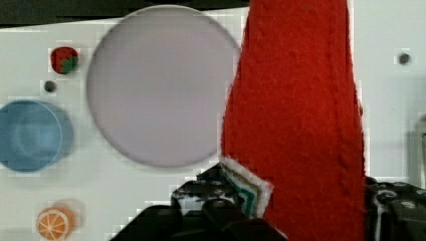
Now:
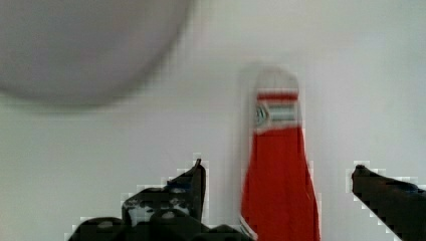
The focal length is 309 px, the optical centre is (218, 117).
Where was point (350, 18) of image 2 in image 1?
out of view
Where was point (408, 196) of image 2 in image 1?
on the gripper
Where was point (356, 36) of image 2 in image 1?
out of view
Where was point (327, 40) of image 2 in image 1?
out of view
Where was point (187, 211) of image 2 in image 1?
on the gripper
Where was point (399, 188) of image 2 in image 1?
on the gripper
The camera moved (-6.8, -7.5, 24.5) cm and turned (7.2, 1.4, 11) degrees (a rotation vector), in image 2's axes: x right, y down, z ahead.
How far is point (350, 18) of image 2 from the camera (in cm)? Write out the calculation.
Same point in image 1: out of view, so can't triangulate
Depth ≈ 25.6 cm
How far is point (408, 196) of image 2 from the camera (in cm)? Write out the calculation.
Same point in image 1: it moves with the camera, so can't triangulate
Depth ≈ 12.9 cm
